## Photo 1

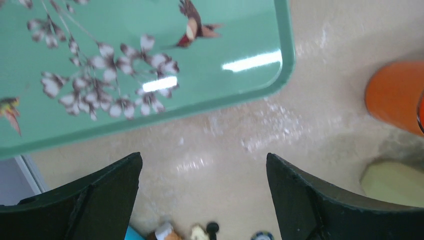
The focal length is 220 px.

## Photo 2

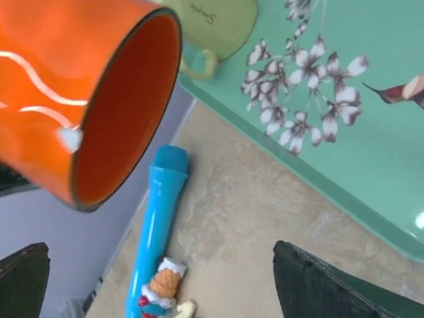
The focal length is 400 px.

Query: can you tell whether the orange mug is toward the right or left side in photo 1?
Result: right
